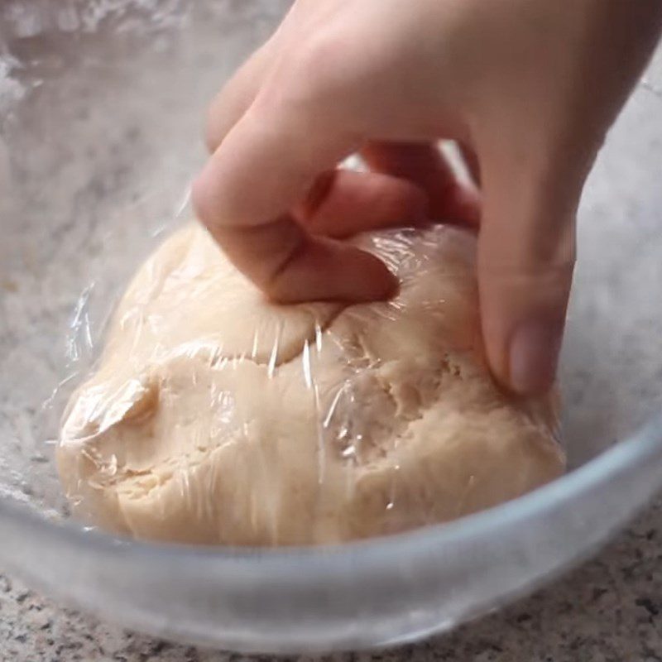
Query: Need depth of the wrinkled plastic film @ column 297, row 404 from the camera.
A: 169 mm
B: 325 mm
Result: B
